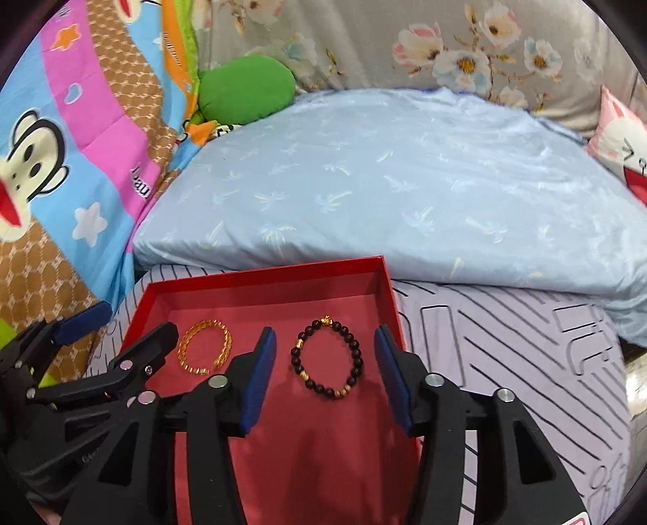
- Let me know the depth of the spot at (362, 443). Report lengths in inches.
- Roughly 5.7 inches from the viewpoint.
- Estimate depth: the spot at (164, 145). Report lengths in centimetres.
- Around 39.2 centimetres.
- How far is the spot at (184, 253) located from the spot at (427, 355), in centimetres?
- Somewhere around 30.0 centimetres.
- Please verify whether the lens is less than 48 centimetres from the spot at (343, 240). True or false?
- true
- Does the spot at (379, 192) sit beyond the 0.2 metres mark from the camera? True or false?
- true
